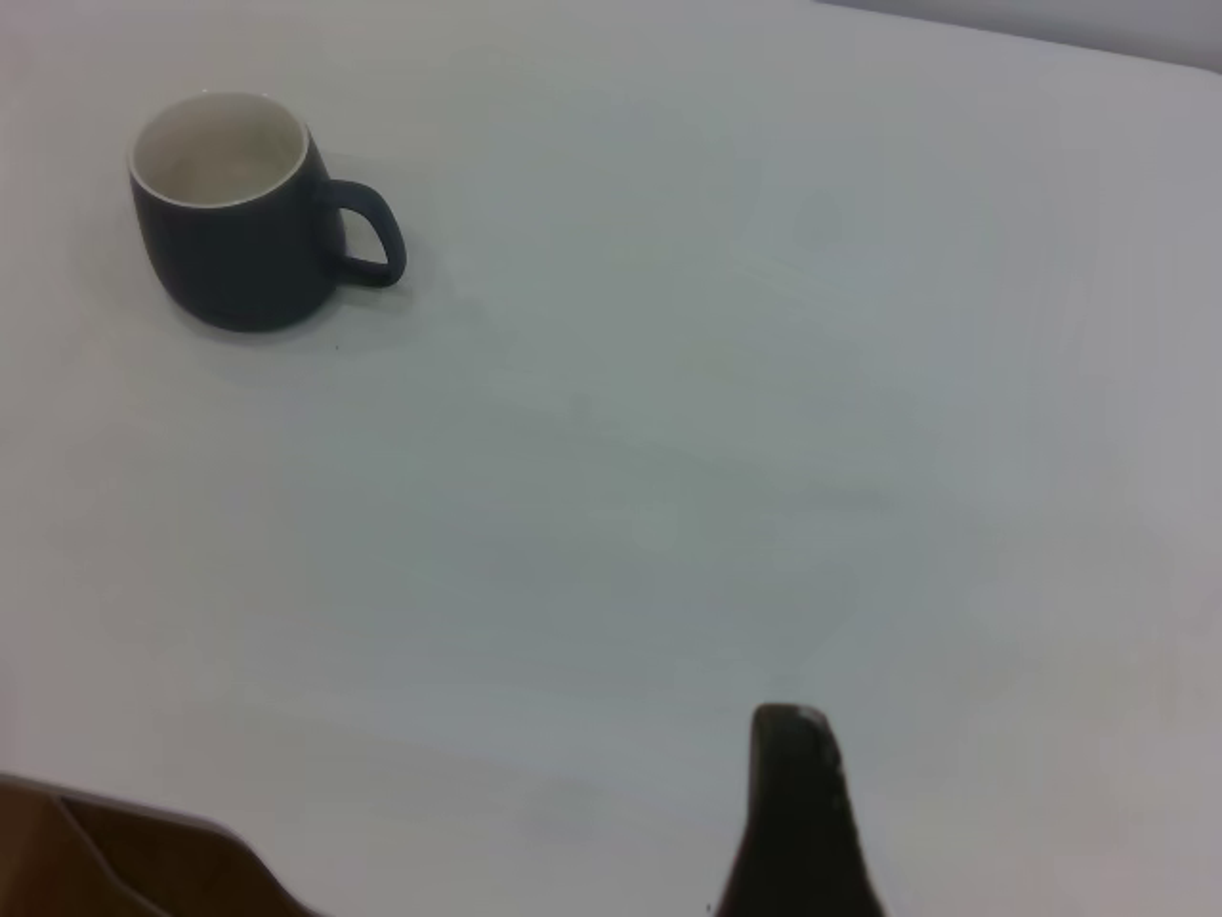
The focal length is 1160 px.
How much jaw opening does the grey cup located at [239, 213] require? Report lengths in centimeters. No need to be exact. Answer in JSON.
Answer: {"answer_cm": 9}
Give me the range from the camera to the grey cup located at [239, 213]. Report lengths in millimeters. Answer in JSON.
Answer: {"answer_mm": 518}
